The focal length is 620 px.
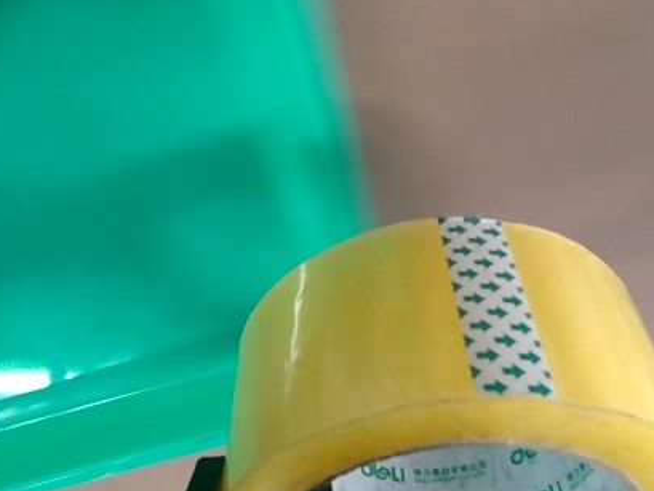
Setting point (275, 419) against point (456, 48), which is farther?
point (456, 48)

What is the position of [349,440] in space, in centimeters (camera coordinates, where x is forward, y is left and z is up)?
(11.4, -0.4, -3.6)

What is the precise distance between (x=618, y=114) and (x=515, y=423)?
0.544 feet

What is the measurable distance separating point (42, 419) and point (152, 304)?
3.82 inches

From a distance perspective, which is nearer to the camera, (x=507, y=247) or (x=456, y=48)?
(x=507, y=247)

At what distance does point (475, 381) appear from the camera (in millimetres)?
109

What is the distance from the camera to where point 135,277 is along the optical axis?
0.248m

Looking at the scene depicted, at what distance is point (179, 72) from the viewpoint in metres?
0.193

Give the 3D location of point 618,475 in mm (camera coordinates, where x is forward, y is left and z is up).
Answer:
(123, -57, -45)

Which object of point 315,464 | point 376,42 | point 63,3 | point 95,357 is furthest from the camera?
point 95,357

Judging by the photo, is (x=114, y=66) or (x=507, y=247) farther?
(x=114, y=66)

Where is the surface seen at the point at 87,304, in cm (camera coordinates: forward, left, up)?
(25.5, 10.1, -2.5)

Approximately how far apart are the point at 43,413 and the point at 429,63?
0.242 metres

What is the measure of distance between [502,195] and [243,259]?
108 mm

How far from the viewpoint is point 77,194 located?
21.7 centimetres

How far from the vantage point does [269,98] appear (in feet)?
0.664

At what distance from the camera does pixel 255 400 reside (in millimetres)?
133

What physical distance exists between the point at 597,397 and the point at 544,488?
0.267 feet

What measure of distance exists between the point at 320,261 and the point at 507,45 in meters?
0.112

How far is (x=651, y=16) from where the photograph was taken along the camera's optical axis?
0.209m

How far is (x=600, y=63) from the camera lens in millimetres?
218

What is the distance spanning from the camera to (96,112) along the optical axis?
0.646 ft

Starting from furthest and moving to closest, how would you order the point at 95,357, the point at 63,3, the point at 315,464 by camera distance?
the point at 95,357, the point at 63,3, the point at 315,464
